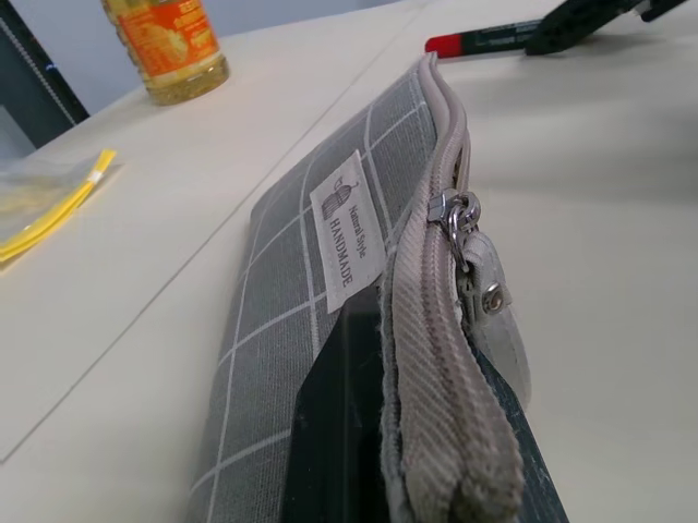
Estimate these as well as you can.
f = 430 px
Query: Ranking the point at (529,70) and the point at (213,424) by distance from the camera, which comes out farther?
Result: the point at (529,70)
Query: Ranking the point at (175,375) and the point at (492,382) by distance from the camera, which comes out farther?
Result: the point at (175,375)
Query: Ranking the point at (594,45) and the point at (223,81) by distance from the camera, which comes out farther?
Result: the point at (223,81)
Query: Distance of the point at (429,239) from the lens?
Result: 7.7 cm
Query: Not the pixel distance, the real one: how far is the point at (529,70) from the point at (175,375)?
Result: 30.7 cm
